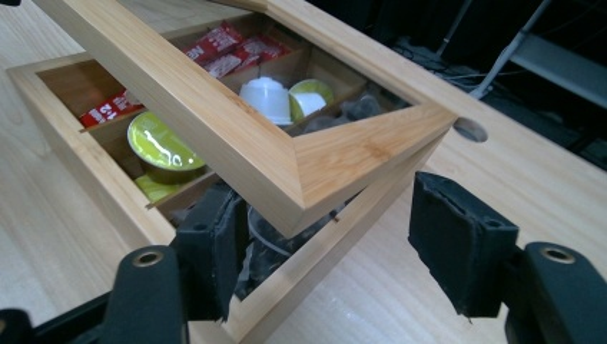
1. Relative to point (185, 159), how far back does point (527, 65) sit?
1.425 m.
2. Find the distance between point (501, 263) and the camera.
0.068 m.
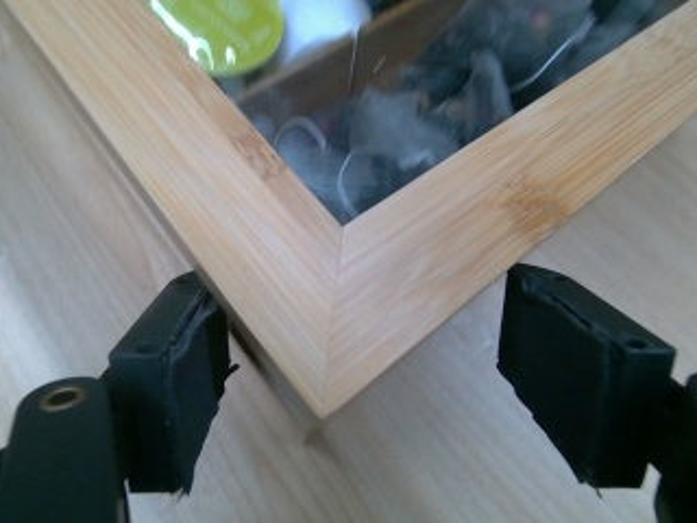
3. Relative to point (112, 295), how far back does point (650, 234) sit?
0.036 m.
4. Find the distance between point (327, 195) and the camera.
0.130 m.
